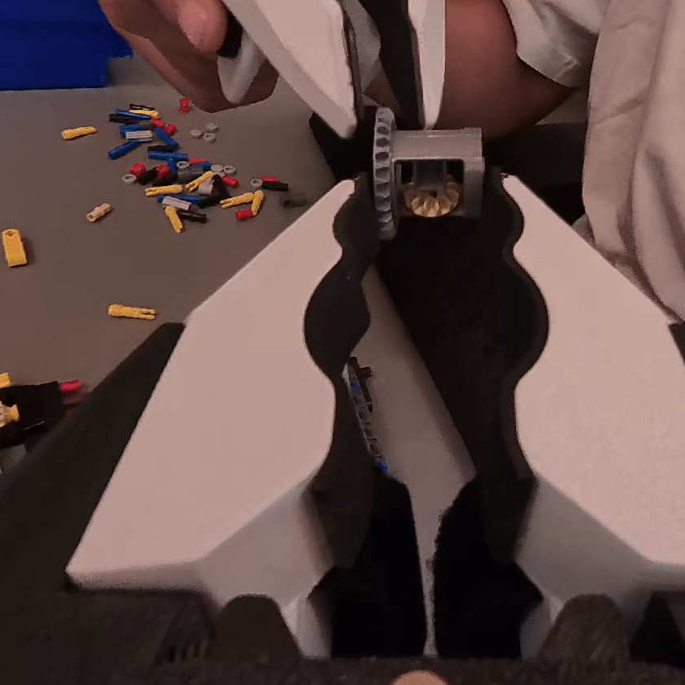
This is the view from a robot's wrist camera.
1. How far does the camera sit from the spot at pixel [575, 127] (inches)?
Maybe 21.7 inches.
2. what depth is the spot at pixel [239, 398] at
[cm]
The depth is 8.7 centimetres.
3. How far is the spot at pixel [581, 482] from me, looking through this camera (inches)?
Its depth is about 2.8 inches.
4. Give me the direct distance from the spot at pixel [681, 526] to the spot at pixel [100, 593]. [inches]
roughly 2.3 inches
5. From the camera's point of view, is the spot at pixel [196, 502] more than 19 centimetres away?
No
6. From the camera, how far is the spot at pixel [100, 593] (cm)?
6.9 centimetres from the camera.
